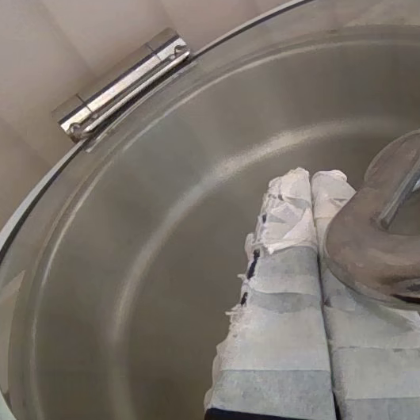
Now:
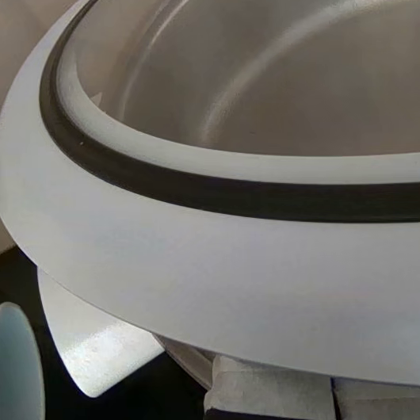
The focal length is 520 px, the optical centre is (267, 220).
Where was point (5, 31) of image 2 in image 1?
out of view
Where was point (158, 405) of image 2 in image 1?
out of view
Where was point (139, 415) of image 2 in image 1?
out of view
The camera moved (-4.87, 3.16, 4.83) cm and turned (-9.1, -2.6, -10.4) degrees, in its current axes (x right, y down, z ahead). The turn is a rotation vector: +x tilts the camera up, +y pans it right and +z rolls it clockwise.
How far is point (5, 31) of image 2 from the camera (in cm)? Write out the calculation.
Match in image 1: out of view, so can't triangulate
Depth ~ 37.5 cm
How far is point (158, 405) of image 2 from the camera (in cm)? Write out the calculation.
Match in image 1: out of view, so can't triangulate
Depth ~ 28.9 cm
